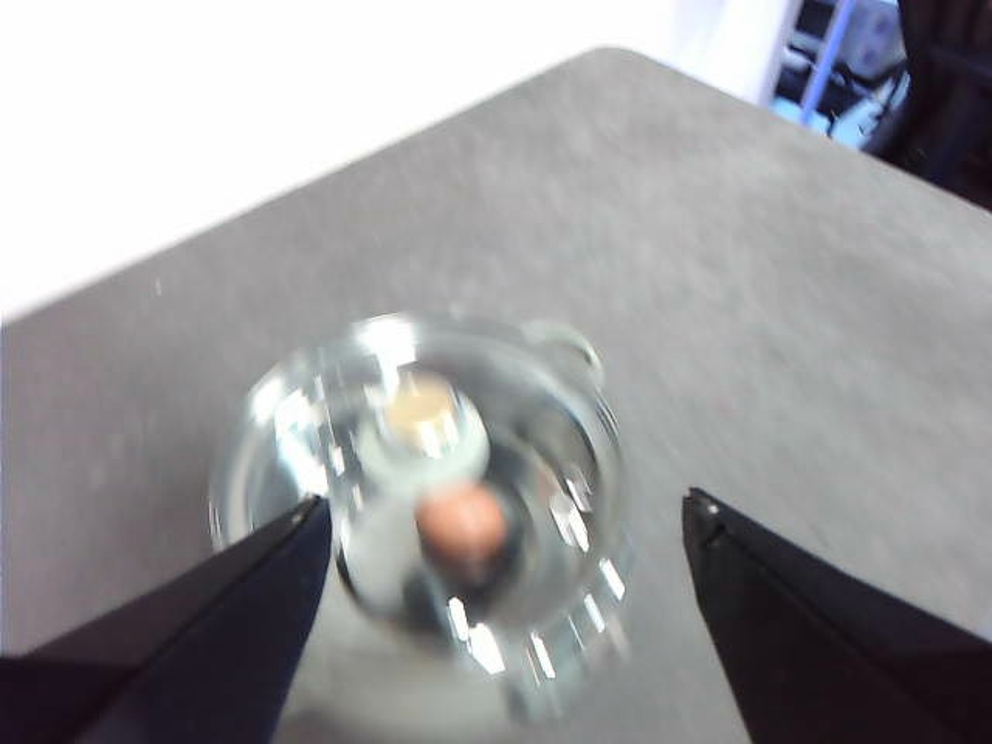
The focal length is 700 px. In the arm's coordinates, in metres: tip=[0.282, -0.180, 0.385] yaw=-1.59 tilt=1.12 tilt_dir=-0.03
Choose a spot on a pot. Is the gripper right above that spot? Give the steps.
Pot: at (420, 496)
Spot straight below the gripper: below the image
Gap right in the image ≈ -0.044 m
Gap up in the image ≈ 0.135 m
Image right, in the arm's axes = (cos(yaw), sin(yaw)) = (cos(-1.59), sin(-1.59)) = (-0.019, -1.000)
Image up, in the arm's axes = (-sin(yaw), cos(yaw)) = (1.000, -0.019)
Move = gap right · image right + gap up · image up = -0.044 · (-0.019, -1.000) + 0.135 · (1.000, -0.019) = (0.136, 0.041) m
Target = tip + move = (0.282, -0.180) + (0.136, 0.041) = (0.418, -0.139) m
Length of the move = √(0.136² + 0.041²) = 0.142 m
Lined up (within 0.02 m)? 0.142 ≥ 0.02, so no
